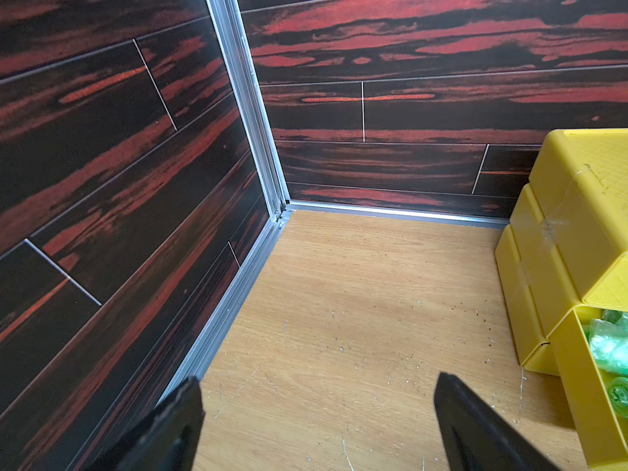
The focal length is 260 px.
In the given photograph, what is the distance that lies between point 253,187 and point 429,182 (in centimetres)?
38.5

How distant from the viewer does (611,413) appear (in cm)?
20.9

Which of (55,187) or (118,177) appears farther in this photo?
(118,177)

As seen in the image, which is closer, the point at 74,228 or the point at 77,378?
the point at 74,228

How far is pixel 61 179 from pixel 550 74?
0.625 meters

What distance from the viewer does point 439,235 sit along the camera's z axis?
0.537m

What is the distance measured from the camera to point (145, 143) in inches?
13.99

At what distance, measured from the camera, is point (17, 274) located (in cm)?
25.3

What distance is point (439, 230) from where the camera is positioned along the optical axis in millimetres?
549

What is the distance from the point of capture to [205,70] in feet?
1.430

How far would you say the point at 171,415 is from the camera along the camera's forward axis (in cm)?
7.8

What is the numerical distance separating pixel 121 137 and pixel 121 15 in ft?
0.418

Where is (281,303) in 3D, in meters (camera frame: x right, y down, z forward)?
(-0.058, 0.116, 0.477)

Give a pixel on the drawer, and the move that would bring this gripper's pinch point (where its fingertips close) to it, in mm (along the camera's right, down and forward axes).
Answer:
[602,212], offset (260, -71, 142)

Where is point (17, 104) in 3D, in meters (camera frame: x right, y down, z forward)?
(-0.267, -0.110, 0.240)

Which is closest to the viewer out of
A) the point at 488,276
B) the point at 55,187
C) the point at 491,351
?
the point at 55,187

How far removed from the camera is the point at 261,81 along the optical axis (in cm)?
52.2

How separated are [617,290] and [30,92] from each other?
1.826ft
